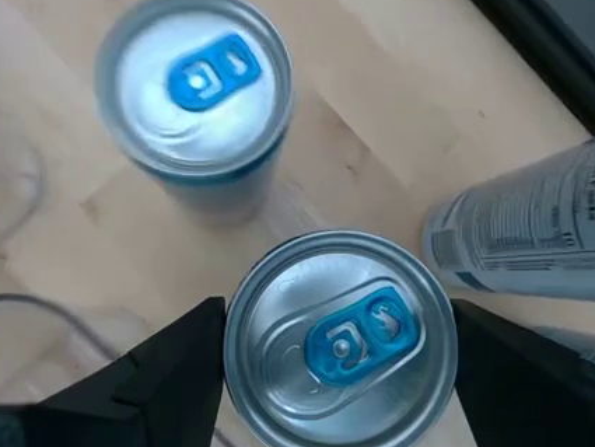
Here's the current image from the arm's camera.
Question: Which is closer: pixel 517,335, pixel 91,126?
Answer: pixel 517,335

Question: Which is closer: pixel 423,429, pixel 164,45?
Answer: pixel 423,429

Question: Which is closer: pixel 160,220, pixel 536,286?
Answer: pixel 536,286

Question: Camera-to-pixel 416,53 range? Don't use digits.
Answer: twenty-seven centimetres

